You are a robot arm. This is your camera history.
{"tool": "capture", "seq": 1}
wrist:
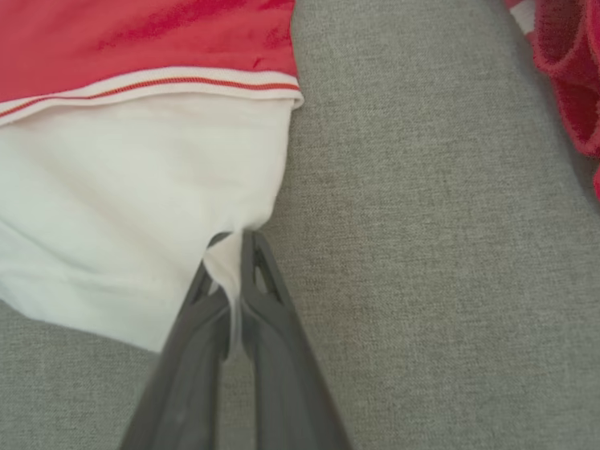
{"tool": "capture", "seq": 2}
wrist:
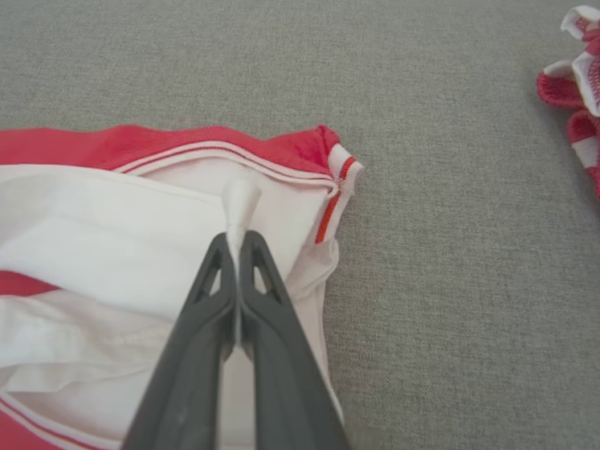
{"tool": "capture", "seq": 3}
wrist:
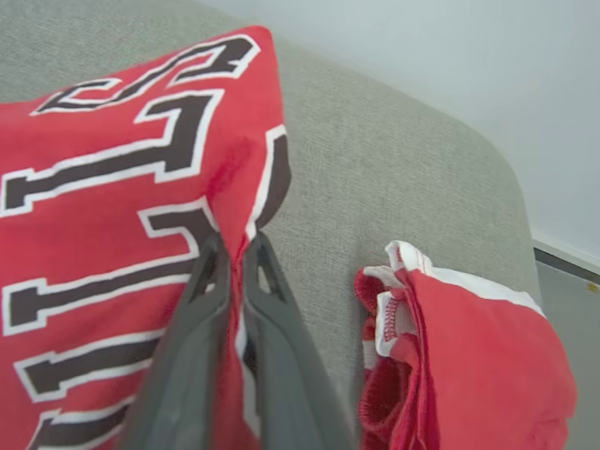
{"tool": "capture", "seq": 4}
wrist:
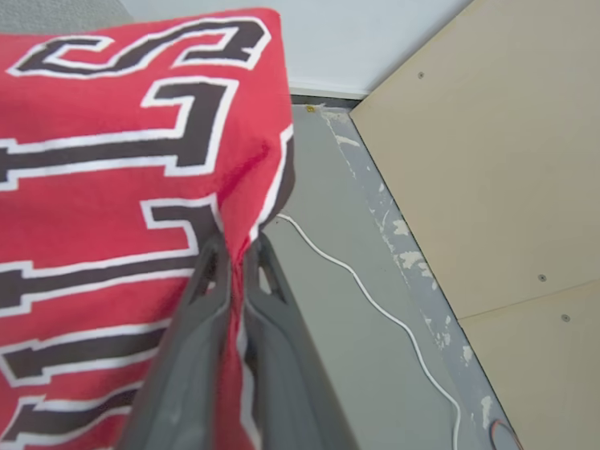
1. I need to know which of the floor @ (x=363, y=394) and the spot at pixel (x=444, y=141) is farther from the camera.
spot at pixel (x=444, y=141)
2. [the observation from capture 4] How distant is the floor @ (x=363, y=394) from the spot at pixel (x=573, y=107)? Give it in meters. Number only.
0.593
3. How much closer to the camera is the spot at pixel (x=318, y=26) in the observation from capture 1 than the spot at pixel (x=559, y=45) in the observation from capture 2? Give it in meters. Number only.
0.083
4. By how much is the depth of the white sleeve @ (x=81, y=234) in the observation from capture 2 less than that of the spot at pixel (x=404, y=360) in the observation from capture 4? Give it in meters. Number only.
0.632
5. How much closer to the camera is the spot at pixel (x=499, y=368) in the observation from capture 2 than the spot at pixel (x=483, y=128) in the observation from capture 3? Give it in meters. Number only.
0.428
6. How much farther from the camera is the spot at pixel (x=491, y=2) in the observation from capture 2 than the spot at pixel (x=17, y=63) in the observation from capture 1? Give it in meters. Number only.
0.144
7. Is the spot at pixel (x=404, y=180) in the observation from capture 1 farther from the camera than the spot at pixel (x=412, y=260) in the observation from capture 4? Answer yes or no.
No
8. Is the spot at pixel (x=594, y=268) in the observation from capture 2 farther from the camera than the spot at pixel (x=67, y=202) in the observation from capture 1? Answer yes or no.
Yes
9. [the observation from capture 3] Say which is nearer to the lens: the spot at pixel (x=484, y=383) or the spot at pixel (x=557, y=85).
spot at pixel (x=484, y=383)
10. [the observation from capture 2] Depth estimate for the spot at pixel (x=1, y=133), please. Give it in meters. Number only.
0.199
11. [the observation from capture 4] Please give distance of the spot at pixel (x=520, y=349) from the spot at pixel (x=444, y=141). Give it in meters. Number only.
0.439
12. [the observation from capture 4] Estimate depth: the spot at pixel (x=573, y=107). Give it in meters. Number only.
0.704
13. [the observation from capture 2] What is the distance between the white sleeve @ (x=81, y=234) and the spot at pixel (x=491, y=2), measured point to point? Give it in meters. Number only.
0.320
